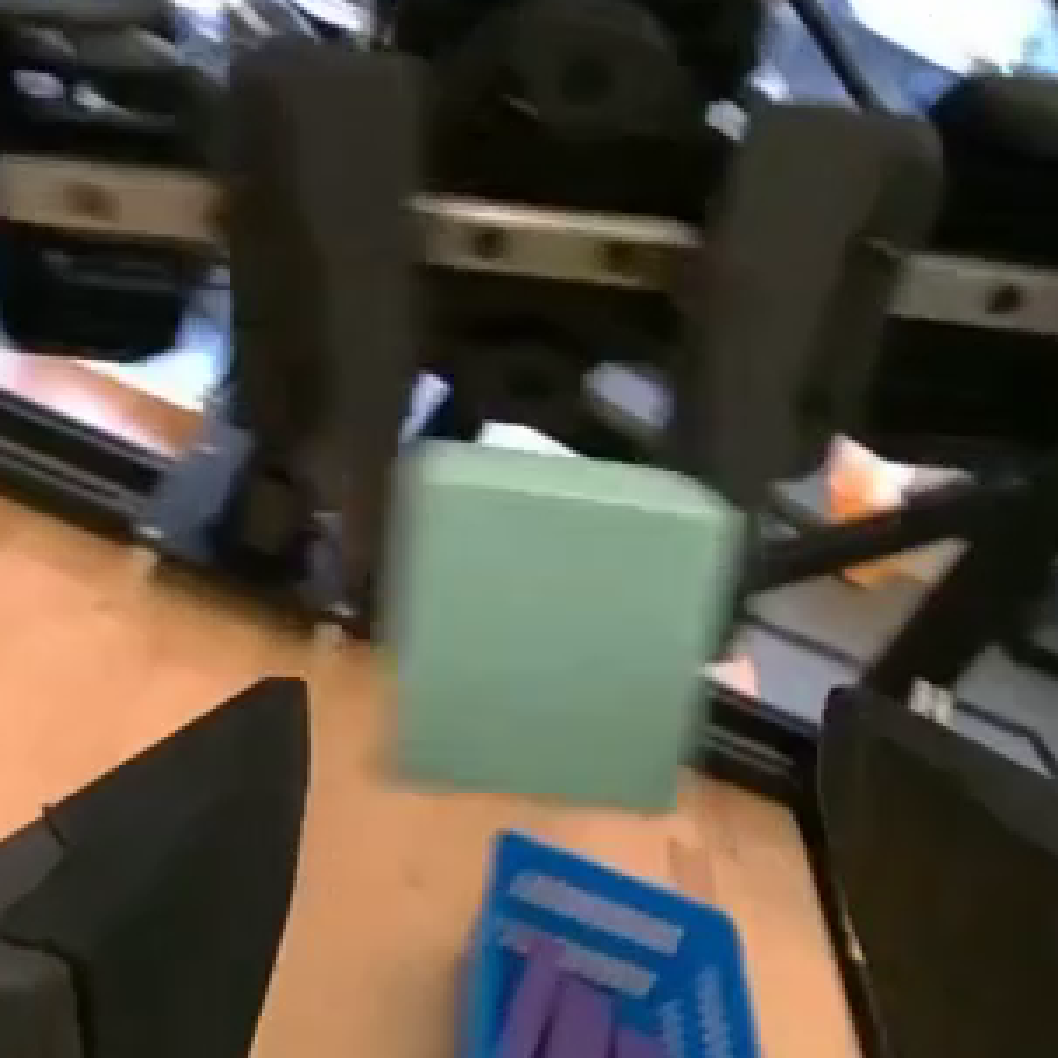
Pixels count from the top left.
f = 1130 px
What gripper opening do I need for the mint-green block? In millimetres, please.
32

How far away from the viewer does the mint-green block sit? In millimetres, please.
106

